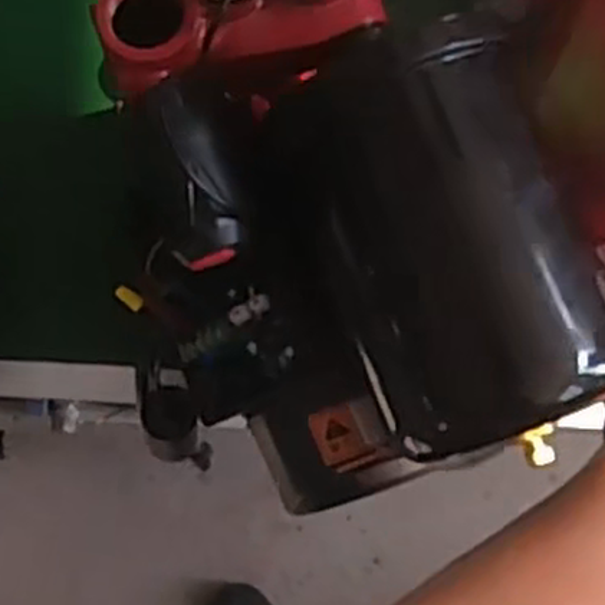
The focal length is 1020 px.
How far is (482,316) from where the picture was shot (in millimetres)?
397

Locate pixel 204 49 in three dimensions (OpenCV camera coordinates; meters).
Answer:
(-0.040, -0.101, 0.411)

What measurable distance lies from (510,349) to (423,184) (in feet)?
0.233

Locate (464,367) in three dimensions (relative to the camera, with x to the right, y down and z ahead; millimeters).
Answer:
(61, 25, 399)

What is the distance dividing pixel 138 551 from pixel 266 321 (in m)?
0.896

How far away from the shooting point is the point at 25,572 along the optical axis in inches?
49.94

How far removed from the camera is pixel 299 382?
46.4 centimetres

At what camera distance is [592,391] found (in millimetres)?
396

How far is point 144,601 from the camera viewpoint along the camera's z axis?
129.0 centimetres

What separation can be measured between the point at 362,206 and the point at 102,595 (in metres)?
1.016

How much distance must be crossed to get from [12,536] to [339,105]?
1000 mm

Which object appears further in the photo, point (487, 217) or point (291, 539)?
point (291, 539)

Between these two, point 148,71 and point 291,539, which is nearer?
point 148,71

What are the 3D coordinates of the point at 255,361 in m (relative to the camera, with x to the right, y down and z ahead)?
(-0.023, 0.027, 0.469)

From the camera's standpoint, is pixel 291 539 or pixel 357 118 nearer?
pixel 357 118

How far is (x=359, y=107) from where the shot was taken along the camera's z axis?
16.13 inches

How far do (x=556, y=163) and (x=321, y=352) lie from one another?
149 mm

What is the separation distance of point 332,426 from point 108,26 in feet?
0.657

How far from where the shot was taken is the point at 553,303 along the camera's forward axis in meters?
0.395

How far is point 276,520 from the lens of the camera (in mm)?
1280

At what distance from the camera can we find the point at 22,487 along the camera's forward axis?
4.085 feet
